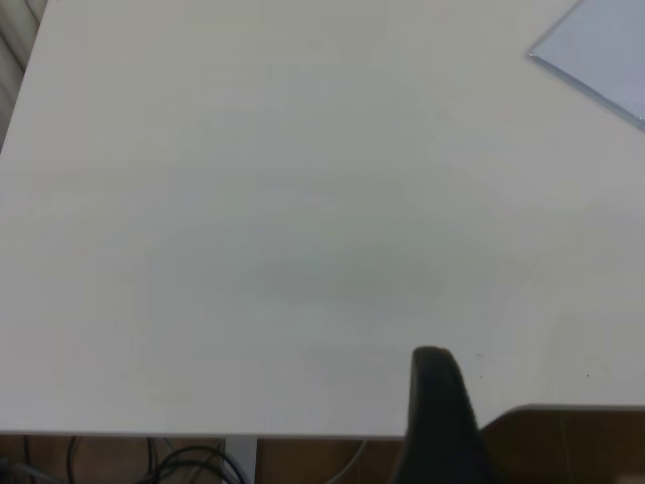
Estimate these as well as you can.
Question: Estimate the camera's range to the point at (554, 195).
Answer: 20.8 in.

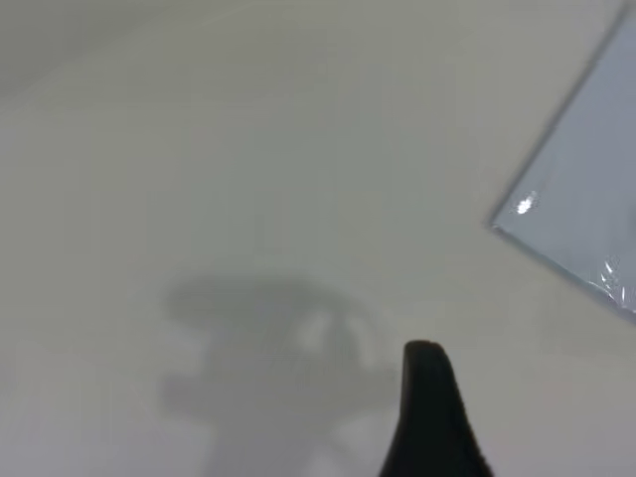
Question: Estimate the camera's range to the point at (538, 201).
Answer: 17.6 in.

